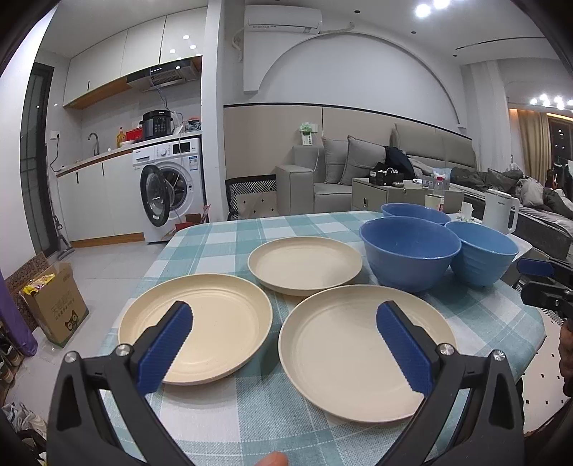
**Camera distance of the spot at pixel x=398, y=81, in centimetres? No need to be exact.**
I'd estimate 201 centimetres.

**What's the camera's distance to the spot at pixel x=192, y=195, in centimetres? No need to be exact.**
164 centimetres, roughly.

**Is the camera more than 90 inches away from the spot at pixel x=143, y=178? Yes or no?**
no

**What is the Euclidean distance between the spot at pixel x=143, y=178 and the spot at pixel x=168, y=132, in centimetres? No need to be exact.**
That's roughly 48 centimetres.

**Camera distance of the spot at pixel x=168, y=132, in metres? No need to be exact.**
1.57 metres or so.

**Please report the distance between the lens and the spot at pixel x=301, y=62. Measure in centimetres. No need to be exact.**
About 184 centimetres from the camera.

